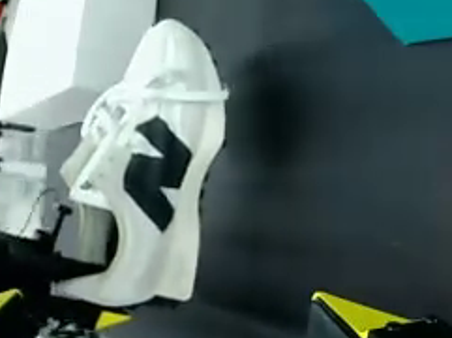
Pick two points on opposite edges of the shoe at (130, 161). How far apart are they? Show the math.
True size: about 12.6 cm
Opposite edges: (76, 150), (204, 177)
Apparent size = sqrt((204 - 76)^2 + (177 - 150)^2) = 131 px
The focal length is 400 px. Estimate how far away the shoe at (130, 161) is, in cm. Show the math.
Depth = focal length * true size / apparent size = 400 * 12.6 / 131 = 38.5 cm
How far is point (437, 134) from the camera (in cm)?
29.6
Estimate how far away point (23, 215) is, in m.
3.13
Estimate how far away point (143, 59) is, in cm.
39.2
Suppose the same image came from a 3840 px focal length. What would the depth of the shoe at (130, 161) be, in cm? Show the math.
Depth = focal length * true size / apparent size = 3840 * 12.6 / 131 = 369.3 cm
